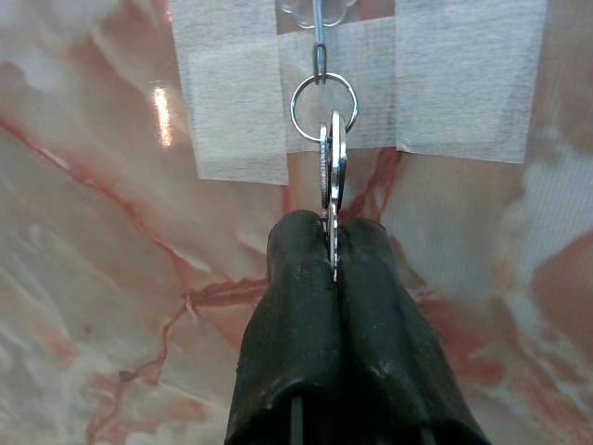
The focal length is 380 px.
1. distance from the hook near column 320, row 51 to pixel column 77, row 146, in cm? Leave out the unit.
10.2
2. distance from pixel column 359, row 34 to pixel column 589, row 22, in cm? Leave out the unit.
5.3
3. distance from pixel column 34, row 58 to pixel column 411, row 146, in cm? Leave out the unit.
13.4
4. distance from pixel column 425, row 191 to pixel column 70, row 257, in cm? Leave out the unit.
15.9
